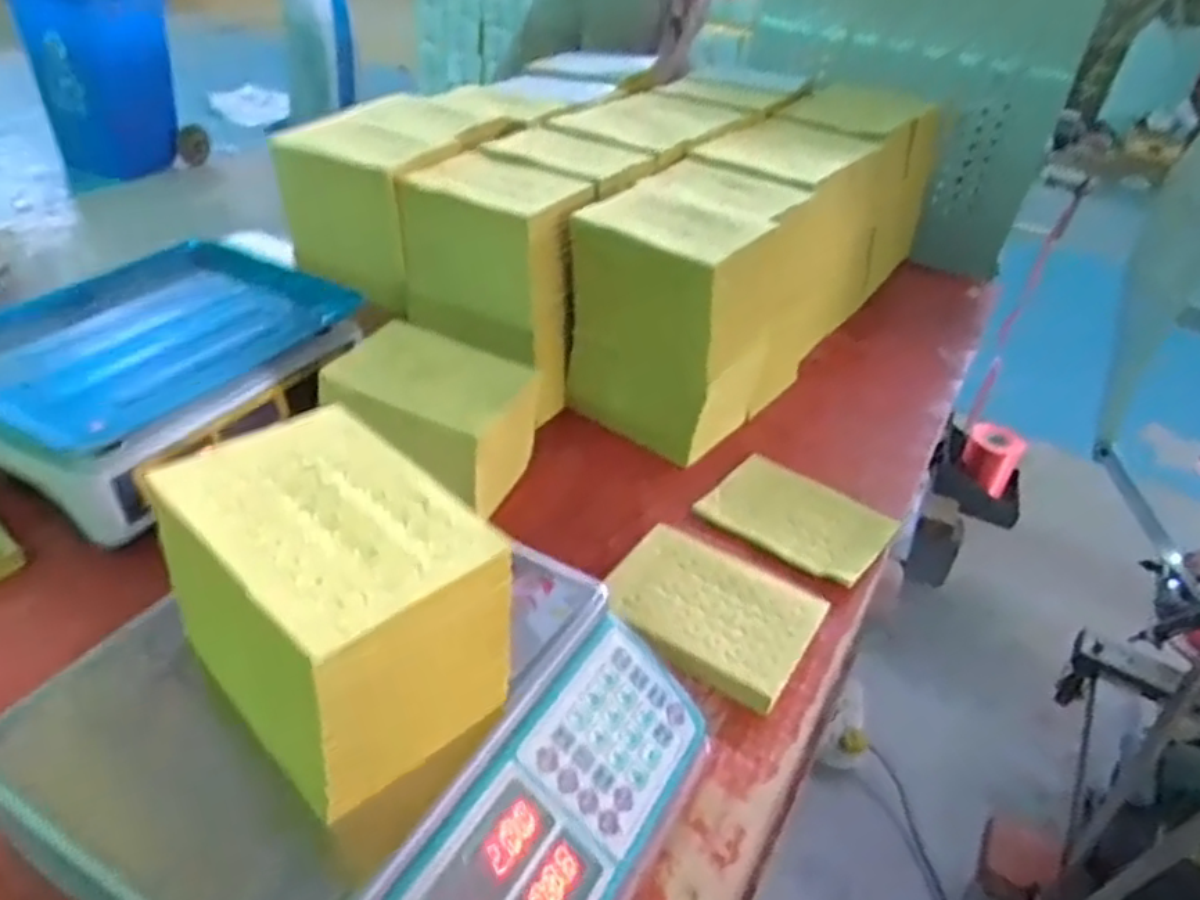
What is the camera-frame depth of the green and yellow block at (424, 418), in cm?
77.0
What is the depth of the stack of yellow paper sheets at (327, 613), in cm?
46.7
